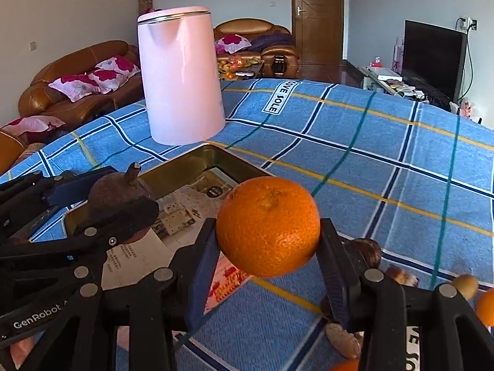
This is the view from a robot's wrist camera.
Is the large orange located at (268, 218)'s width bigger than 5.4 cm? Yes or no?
No.
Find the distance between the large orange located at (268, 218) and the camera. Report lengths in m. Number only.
0.102
